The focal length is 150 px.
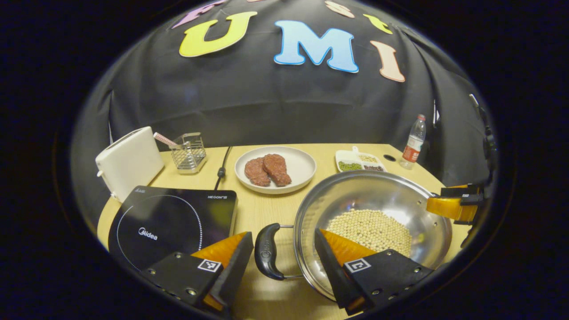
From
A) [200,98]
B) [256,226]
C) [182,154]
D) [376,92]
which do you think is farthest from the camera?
[376,92]

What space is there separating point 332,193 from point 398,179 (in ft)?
0.500

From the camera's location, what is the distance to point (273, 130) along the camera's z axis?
1.863ft

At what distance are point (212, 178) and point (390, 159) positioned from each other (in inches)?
25.06

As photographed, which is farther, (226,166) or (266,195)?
(226,166)

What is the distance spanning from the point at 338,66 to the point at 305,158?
18.94 inches

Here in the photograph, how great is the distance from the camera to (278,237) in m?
0.210

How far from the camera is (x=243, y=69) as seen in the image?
40.8 cm

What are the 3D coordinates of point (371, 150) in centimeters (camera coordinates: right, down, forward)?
(37.6, -6.1, 52.6)

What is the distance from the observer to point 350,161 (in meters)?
0.403

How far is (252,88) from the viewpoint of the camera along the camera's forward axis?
0.461 meters

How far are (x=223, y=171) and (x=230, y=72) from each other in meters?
0.418

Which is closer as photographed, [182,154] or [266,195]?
[266,195]

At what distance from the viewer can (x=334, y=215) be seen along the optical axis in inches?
8.81

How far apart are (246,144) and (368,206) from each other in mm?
514

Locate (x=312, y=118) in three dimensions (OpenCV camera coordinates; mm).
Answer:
(118, -208, 557)

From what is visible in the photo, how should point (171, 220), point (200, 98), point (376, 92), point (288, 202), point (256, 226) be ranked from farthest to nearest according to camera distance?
point (376, 92), point (200, 98), point (288, 202), point (256, 226), point (171, 220)

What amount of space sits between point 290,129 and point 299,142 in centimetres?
8.1

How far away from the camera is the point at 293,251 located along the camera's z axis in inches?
7.30

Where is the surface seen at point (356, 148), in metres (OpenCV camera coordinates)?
(0.273, -0.064, 0.488)

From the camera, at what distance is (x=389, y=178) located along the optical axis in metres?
0.226

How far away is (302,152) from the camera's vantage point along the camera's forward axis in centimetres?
42.3

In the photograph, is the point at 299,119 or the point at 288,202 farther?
the point at 299,119
